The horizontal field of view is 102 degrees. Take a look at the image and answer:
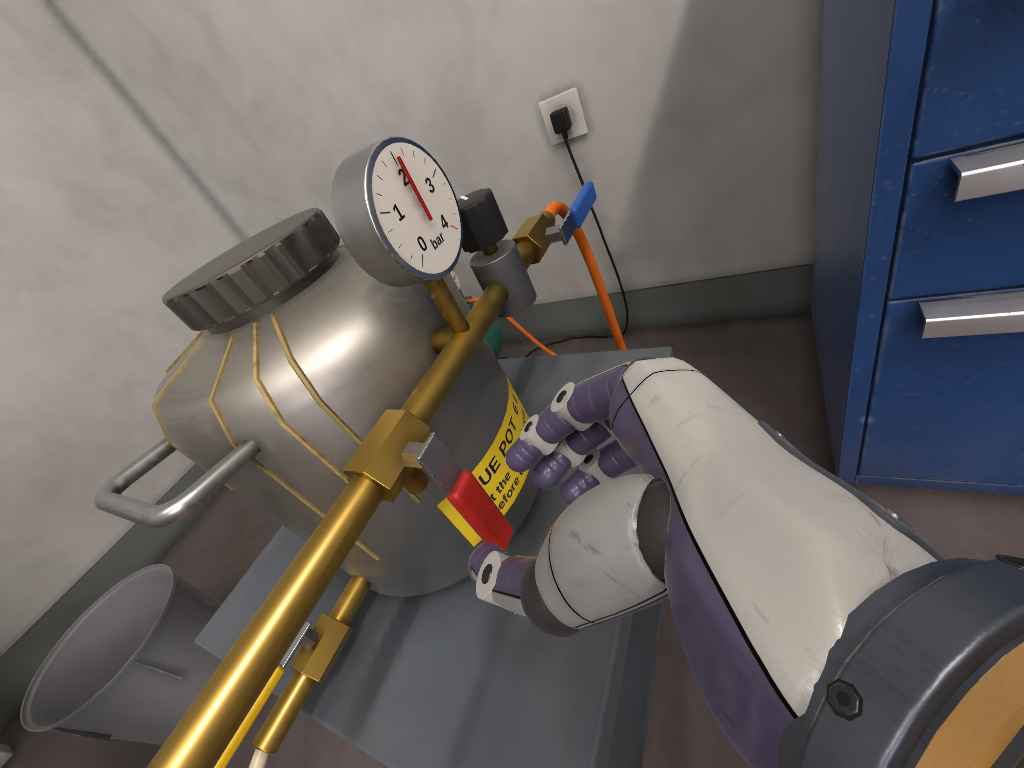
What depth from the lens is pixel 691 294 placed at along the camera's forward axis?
3.377 feet

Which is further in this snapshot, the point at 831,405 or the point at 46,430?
the point at 46,430

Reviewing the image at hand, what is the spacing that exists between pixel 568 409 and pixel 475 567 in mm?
73

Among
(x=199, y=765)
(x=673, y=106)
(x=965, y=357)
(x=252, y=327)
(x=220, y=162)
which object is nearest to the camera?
(x=199, y=765)

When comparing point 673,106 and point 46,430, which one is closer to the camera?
point 673,106

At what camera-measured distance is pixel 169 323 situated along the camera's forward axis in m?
1.308

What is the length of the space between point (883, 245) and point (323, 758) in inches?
40.51

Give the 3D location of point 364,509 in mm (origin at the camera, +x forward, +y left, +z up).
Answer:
(167, 59, -50)

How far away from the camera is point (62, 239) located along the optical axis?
1.114 meters

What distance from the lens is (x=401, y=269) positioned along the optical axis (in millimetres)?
181

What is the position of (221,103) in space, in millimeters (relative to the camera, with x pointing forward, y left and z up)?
(1136, 790, 763)

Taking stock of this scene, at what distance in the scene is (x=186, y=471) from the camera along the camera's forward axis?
133.4 centimetres

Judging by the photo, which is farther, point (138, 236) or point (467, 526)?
point (138, 236)

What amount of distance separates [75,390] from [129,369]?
0.417 ft

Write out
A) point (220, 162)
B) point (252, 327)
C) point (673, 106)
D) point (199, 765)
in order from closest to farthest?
point (199, 765)
point (252, 327)
point (673, 106)
point (220, 162)

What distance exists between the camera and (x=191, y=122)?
121.9 centimetres

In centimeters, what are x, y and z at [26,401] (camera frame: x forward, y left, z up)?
(105.1, 122.2, -4.4)

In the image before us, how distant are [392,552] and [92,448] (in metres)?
1.384

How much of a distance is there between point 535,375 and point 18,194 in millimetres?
1468

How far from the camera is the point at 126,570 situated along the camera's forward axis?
1.197m

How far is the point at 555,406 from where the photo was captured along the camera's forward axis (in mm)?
181

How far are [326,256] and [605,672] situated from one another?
29.3 centimetres

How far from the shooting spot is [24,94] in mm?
1064
